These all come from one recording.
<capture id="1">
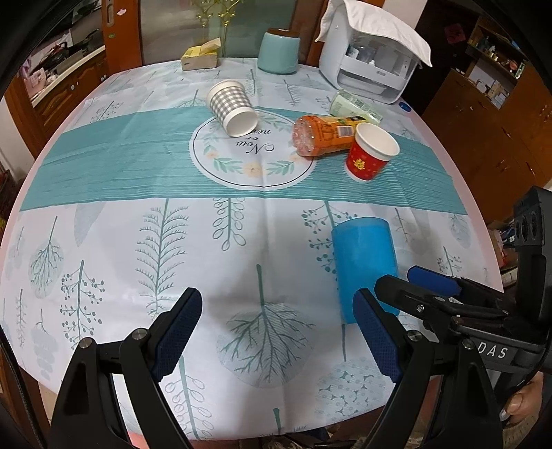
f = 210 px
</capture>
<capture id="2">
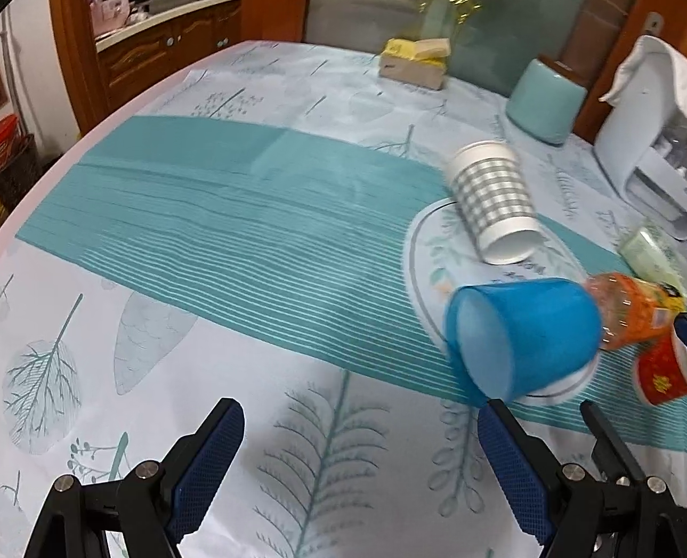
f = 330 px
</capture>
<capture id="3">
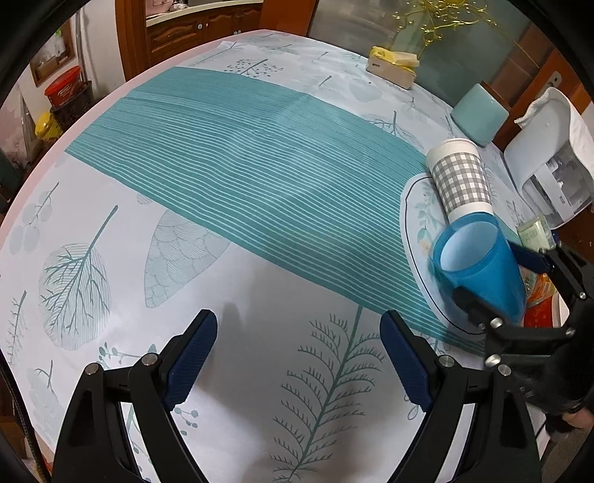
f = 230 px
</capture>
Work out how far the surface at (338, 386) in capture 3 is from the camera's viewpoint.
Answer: 12.7cm
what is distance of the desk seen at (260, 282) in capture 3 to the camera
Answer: 14.4cm
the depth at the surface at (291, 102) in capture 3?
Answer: 23.1cm
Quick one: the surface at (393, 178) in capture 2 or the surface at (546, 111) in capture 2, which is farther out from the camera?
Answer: the surface at (546, 111) in capture 2
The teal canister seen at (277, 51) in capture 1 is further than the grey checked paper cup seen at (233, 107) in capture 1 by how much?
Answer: 13.7cm
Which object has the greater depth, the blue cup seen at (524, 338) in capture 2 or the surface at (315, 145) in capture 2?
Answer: the surface at (315, 145) in capture 2
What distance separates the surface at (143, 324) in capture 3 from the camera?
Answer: 11.7cm
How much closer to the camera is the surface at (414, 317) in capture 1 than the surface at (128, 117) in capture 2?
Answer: 11.7cm
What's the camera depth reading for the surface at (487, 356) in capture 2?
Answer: 16.4cm
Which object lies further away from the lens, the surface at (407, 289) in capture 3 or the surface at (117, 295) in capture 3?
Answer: the surface at (407, 289) in capture 3
